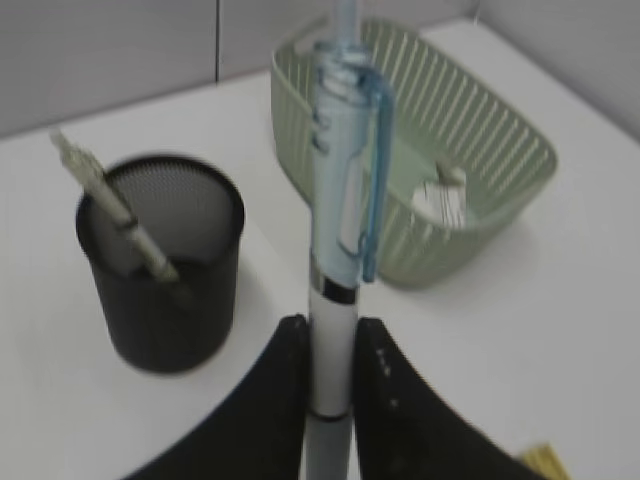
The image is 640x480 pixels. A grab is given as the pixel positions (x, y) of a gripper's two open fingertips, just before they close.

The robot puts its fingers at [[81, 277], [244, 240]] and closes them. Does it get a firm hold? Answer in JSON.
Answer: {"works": true}

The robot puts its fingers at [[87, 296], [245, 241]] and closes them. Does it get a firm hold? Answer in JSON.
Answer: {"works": true}

